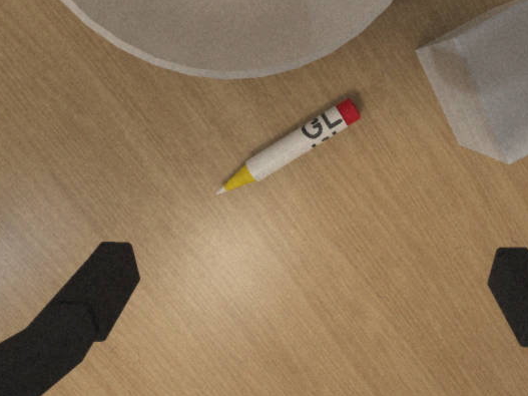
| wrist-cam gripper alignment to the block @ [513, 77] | right 7.8 centimetres, then up 3.8 centimetres |
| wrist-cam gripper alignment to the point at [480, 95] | right 6.6 centimetres, then up 3.1 centimetres |
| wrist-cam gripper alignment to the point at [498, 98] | right 7.3 centimetres, then up 3.0 centimetres |
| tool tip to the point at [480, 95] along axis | 6.2 centimetres |
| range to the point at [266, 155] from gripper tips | 9.8 centimetres |
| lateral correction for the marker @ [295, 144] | left |
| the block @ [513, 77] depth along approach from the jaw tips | 6.3 centimetres |
